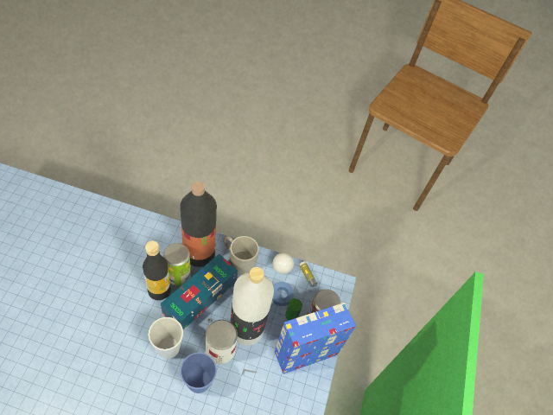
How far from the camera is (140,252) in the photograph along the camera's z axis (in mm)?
1433

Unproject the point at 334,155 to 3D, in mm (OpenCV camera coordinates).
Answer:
(311, -280, 2857)

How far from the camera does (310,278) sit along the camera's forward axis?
1.427 m

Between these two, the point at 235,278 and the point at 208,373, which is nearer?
the point at 208,373

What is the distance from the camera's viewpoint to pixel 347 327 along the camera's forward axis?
3.835 feet

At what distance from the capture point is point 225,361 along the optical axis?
1.281m

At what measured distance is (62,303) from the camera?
1.326m

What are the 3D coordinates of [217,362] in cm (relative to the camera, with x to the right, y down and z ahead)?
(-14.4, 37.7, 127.9)

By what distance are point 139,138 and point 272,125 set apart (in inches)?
28.61

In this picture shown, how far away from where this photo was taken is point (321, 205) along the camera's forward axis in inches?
104.91

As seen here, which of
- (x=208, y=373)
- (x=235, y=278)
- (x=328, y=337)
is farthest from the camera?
(x=235, y=278)

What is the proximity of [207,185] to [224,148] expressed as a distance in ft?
0.852

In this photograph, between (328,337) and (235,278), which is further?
(235,278)

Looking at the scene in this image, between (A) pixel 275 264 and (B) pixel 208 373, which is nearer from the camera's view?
(B) pixel 208 373

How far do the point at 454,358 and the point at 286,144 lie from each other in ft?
5.845

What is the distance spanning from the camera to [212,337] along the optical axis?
1.212 m

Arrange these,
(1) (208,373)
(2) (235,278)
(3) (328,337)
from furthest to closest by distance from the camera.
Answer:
(2) (235,278) → (1) (208,373) → (3) (328,337)

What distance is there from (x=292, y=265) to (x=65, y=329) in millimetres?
602

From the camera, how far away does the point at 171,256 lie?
130.2cm

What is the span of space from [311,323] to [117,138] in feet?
6.358

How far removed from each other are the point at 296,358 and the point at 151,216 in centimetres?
58.9

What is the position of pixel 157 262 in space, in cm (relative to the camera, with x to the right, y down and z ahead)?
(-27.9, 12.9, 122.6)

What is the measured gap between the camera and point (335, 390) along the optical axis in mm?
2161
